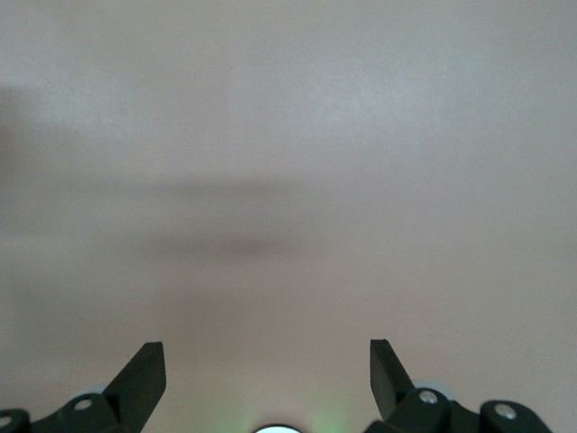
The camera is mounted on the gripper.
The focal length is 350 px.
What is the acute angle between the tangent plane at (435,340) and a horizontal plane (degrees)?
0
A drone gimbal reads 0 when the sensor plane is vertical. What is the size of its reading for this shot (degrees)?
76
